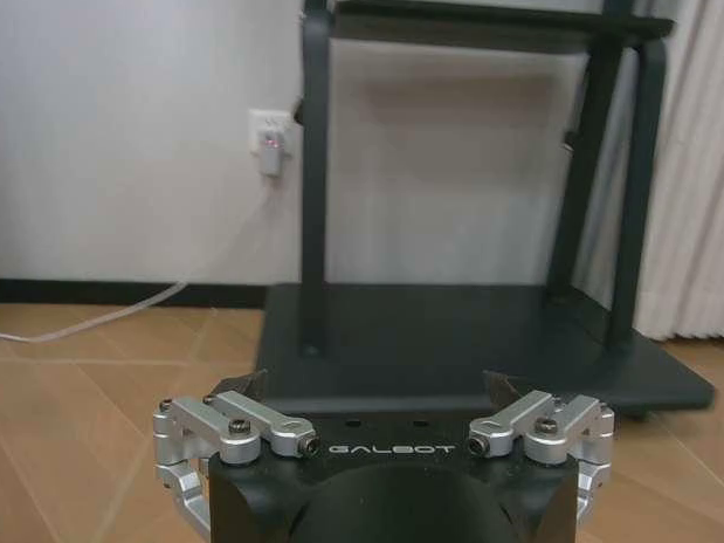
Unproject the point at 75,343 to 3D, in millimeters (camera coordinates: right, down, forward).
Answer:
(-546, 137, 854)

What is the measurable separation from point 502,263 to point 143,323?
792mm

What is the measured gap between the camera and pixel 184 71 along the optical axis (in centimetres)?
85.8

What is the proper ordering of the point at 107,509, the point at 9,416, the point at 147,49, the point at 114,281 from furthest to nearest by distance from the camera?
1. the point at 114,281
2. the point at 147,49
3. the point at 9,416
4. the point at 107,509

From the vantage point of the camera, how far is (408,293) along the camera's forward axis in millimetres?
957

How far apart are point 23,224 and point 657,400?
1.20 m

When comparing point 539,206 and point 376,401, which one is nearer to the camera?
point 376,401

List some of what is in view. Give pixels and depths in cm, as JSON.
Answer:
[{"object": "wall socket", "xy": [268, 149], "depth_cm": 88.6}]

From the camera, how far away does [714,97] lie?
0.80 m

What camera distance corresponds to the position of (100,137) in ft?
2.92

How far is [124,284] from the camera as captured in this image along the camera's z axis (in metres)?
0.99

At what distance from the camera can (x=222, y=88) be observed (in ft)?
2.87

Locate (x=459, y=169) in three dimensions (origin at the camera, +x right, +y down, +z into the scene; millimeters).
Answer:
(203, -215, 964)

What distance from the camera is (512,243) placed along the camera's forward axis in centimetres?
103.2

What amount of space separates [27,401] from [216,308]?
400 mm

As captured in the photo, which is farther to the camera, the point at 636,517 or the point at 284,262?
the point at 284,262

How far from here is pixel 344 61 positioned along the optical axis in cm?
87.2

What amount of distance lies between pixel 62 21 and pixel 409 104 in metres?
0.66
